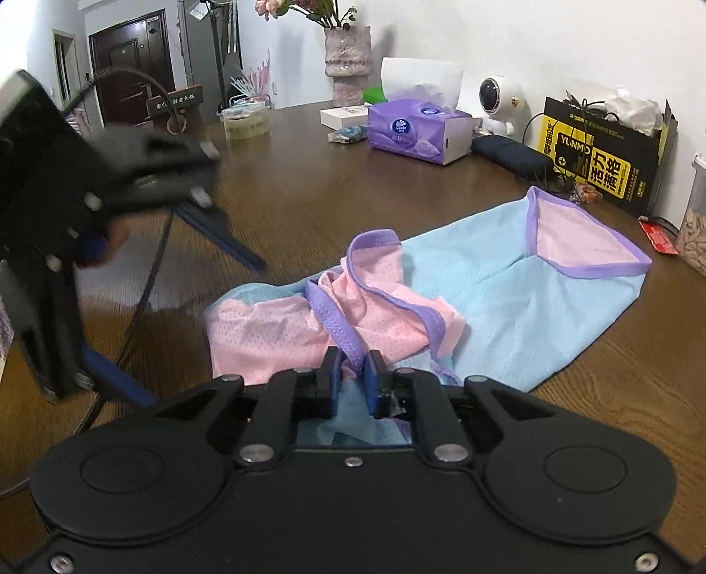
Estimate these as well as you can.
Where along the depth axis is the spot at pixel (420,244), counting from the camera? Roughly 26.9 cm
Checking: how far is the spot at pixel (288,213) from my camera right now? Roughly 33.9 cm
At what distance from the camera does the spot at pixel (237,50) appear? Roughly 234.4 cm
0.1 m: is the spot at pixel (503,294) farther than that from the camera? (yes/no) Yes
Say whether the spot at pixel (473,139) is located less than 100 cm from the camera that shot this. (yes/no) Yes
